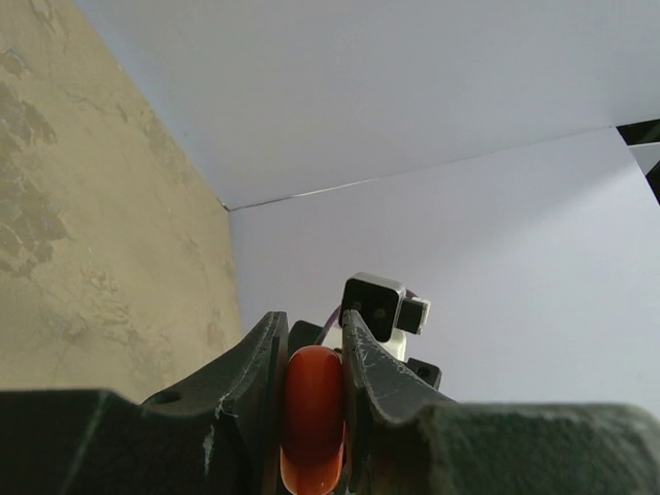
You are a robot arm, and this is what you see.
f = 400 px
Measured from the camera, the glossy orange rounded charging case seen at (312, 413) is 126 millimeters away.
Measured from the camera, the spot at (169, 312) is 486 millimeters away.
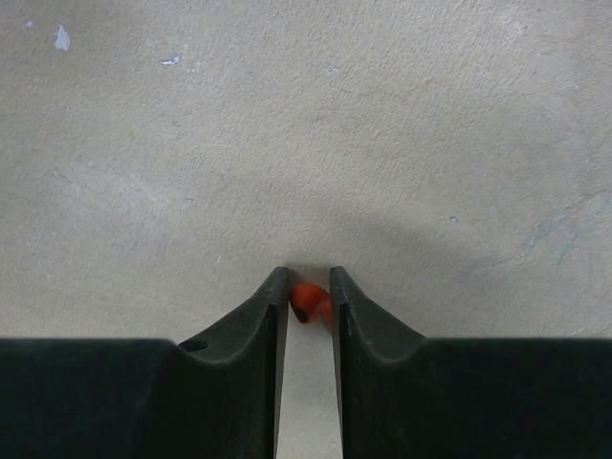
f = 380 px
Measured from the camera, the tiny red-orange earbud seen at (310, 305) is 151 millimeters away.
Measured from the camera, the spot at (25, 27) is 125 millimeters away.
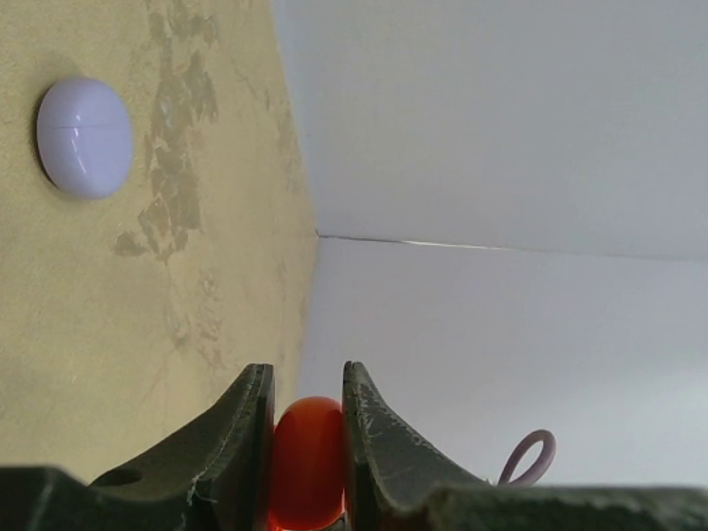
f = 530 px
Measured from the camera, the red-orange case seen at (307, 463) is 117 millimeters away.
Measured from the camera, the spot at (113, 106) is 221 millimeters away.
